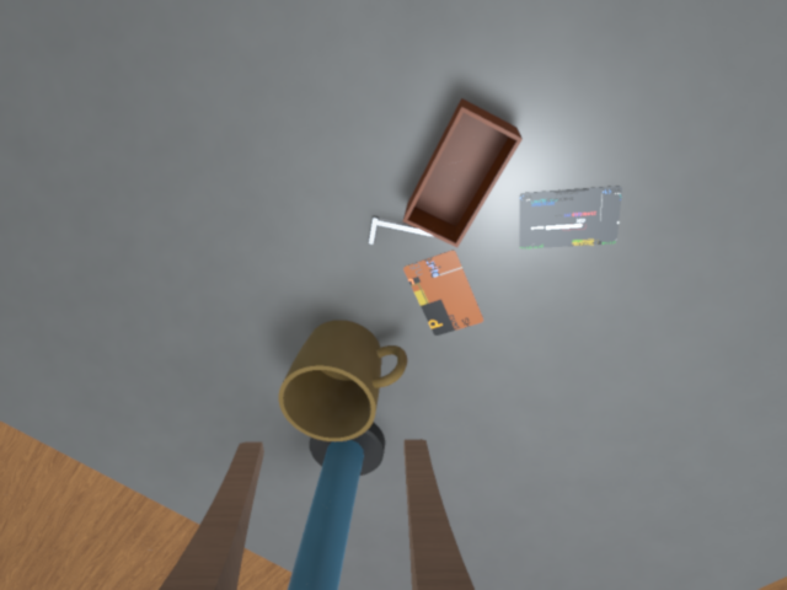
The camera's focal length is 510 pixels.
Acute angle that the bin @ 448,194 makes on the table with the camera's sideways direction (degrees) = 65
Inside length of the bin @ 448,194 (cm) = 9.7
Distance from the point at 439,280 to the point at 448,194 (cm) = 8.8
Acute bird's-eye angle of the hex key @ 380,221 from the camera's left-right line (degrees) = 10
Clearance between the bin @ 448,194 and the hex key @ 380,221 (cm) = 0.7
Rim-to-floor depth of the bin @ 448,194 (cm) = 3.9
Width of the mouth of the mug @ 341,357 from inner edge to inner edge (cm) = 8.5
